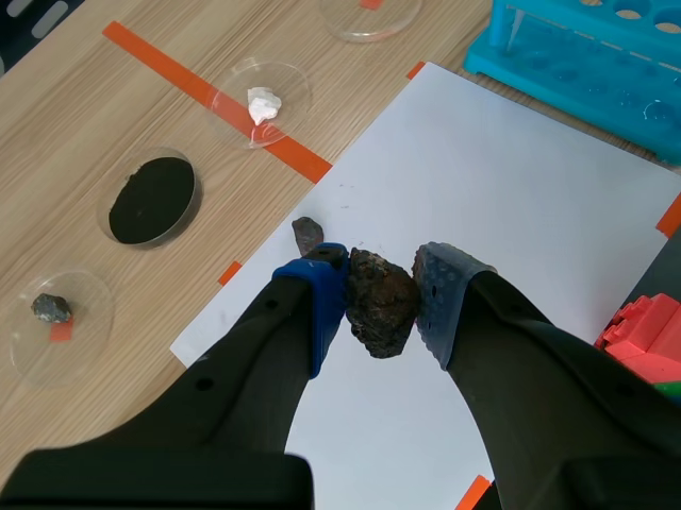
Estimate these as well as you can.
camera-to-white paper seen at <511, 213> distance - 27.7 cm
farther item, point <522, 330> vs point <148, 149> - point <148, 149>
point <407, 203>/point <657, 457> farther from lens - point <407, 203>
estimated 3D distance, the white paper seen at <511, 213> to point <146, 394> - 27.7 cm
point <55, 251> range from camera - 34.8 cm
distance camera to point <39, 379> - 30.8 cm
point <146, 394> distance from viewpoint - 28.7 cm
